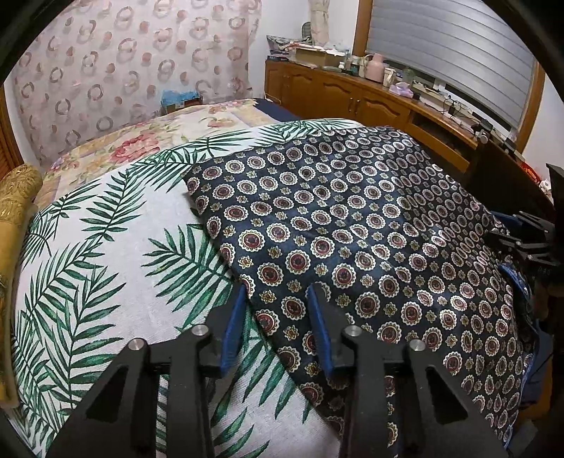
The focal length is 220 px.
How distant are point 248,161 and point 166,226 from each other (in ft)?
0.283

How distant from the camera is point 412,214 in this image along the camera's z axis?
0.165 metres

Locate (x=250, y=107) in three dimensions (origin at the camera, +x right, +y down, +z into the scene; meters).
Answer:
(-0.158, -0.750, 1.094)

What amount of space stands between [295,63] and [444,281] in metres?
2.008

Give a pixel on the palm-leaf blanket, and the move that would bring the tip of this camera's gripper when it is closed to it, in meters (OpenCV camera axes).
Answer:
(106,254), offset (-0.135, -0.021, 0.002)

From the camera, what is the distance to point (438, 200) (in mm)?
182

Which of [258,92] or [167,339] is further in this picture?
[258,92]

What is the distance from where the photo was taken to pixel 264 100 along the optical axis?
1.219 m

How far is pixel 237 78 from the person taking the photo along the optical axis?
1.643 m

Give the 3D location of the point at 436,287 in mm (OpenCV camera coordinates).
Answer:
(114, 36, 122)

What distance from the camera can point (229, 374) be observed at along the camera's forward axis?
9.6cm

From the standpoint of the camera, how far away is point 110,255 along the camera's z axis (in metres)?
0.132

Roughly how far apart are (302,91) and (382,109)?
765 mm

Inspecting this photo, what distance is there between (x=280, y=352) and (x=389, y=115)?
4.423ft

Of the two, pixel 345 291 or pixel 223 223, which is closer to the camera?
pixel 345 291

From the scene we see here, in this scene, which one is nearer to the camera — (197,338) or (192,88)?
(197,338)

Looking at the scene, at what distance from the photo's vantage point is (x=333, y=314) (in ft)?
0.292

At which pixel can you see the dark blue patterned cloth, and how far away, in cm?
[353, 226], 15.2 cm

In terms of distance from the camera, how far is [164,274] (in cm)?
13.0
